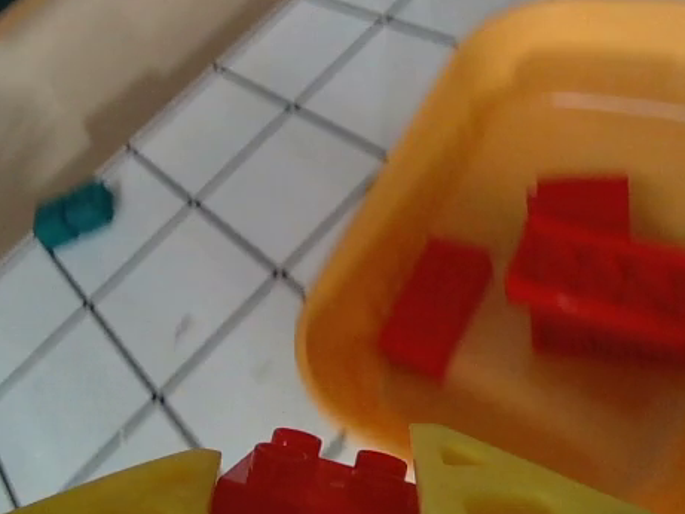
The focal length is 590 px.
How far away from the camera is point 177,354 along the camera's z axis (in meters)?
0.341

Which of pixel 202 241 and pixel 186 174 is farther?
pixel 186 174

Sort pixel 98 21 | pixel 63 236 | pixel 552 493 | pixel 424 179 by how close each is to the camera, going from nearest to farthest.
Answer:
pixel 552 493 → pixel 424 179 → pixel 63 236 → pixel 98 21

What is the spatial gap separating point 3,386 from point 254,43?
0.325 metres

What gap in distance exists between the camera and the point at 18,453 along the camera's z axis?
33.8 centimetres

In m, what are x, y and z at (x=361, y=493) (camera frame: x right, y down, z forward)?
(0.003, 0.033, 0.083)

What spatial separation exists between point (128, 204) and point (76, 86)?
5.52 inches

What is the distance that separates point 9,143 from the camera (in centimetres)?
46.9

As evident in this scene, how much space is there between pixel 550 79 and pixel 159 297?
10.49 inches

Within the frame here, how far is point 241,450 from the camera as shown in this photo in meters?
0.297

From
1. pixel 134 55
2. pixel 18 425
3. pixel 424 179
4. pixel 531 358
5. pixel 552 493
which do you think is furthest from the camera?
pixel 134 55

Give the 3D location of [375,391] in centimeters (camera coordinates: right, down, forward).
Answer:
(1.5, 6.4, 28.3)

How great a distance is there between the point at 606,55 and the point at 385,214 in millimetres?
147

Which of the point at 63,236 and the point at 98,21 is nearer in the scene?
the point at 63,236

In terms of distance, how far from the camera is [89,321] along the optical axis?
0.377 meters

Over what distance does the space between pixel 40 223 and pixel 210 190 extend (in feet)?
0.426

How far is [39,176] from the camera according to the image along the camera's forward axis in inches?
19.69

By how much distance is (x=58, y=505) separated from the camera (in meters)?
0.066

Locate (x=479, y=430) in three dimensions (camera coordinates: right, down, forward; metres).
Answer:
(0.060, 0.077, 0.266)

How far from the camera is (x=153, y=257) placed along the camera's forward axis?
1.278 ft

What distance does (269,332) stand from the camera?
1.082 feet

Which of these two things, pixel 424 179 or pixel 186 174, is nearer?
pixel 424 179

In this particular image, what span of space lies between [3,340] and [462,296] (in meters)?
0.318
